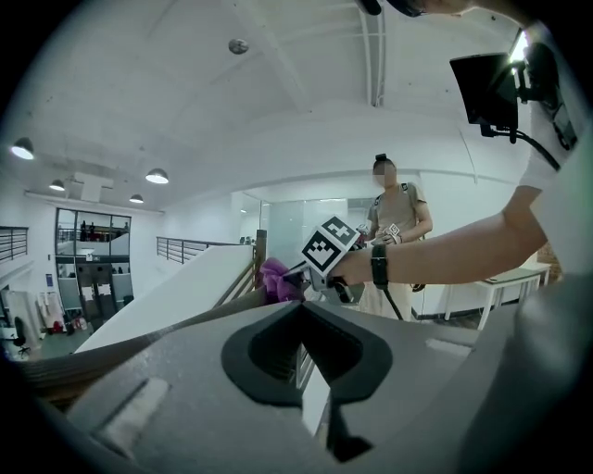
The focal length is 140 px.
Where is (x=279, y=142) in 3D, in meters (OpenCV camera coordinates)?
(-0.339, -1.662, 2.281)

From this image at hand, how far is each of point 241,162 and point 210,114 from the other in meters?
1.235

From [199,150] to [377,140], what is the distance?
166.77 inches

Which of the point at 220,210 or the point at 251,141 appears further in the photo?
the point at 220,210

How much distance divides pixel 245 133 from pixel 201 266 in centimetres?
279.4

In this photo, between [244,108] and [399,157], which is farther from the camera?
[244,108]

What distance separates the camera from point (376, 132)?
1.701 m

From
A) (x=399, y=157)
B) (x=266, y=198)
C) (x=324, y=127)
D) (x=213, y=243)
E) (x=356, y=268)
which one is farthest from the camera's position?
(x=266, y=198)

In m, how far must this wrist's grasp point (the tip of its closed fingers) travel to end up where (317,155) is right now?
2.337

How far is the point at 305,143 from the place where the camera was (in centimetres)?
211.4

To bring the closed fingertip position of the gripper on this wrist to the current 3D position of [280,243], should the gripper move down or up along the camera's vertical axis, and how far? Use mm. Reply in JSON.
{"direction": "down", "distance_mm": 273}

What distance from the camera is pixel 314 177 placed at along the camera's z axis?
213.7 centimetres

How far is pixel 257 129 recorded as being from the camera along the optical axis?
8.057 feet

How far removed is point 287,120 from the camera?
7.289 feet

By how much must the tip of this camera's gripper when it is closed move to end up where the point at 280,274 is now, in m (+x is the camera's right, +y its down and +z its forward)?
(-0.056, 0.060, 0.259)

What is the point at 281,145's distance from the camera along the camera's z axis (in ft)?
7.451

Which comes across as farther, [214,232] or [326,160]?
[214,232]

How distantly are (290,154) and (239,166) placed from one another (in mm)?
1151

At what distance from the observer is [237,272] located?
79.60 inches

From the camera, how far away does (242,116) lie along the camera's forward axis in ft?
7.301

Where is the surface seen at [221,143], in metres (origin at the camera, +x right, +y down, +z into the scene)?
(-1.858, -2.179, 2.833)

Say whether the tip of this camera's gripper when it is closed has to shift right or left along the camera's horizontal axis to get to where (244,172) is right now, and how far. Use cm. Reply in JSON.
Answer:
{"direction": "left", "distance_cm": 108.0}

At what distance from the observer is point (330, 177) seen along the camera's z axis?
81.68 inches

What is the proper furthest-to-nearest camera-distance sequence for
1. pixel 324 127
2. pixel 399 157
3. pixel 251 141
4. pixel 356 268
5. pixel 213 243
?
pixel 213 243 > pixel 251 141 > pixel 324 127 > pixel 399 157 > pixel 356 268

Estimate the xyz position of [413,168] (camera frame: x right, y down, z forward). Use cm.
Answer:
(161.7, -90.8, 151.8)

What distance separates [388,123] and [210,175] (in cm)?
379.8

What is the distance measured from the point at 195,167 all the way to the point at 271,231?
303.2cm
